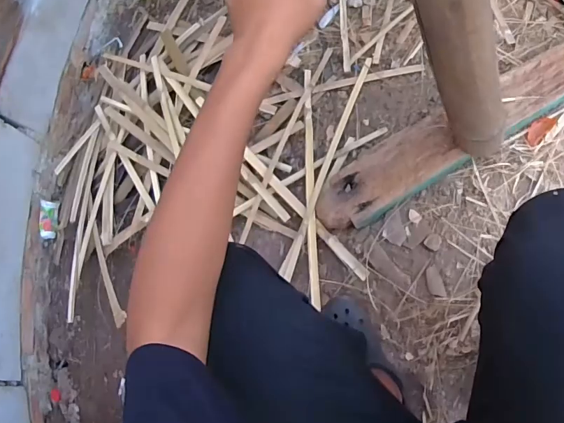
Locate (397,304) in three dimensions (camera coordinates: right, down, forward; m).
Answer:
(0.210, 0.174, 0.766)

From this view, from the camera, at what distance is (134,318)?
31.0 centimetres

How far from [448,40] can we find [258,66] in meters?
0.285

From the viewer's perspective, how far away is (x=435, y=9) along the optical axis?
0.436 metres

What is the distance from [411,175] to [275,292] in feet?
1.530

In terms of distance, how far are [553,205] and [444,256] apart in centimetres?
48.4

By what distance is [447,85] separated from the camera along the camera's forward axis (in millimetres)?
573

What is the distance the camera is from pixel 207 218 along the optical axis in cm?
32.8

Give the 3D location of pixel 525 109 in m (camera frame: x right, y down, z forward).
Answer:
(0.474, -0.210, 0.739)

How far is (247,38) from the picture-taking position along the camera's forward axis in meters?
0.333

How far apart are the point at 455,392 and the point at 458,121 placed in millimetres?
481

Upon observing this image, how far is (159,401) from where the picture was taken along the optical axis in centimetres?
25.9

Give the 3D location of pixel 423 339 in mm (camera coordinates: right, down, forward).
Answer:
(248, 237, 733)

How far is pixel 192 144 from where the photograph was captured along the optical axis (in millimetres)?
327

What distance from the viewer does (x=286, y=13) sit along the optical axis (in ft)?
1.098

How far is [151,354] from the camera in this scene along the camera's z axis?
11.44 inches
